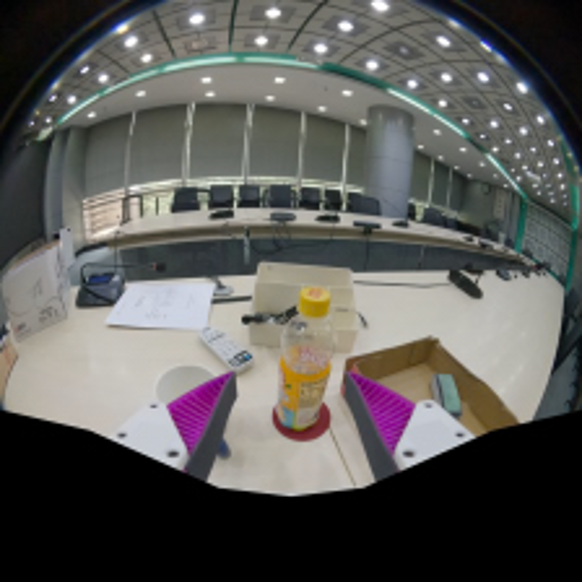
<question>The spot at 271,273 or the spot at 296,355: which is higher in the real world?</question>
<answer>spot at 296,355</answer>
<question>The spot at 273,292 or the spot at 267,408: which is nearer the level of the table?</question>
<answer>spot at 267,408</answer>
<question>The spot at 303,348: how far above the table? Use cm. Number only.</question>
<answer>16.1</answer>
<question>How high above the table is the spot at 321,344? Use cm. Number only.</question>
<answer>16.6</answer>
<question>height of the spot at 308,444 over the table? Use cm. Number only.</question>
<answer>0.0</answer>
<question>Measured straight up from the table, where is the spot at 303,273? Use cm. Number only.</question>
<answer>10.4</answer>
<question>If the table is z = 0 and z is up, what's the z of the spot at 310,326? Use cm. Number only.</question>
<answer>18.2</answer>
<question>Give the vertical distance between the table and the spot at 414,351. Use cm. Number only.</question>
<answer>4.4</answer>
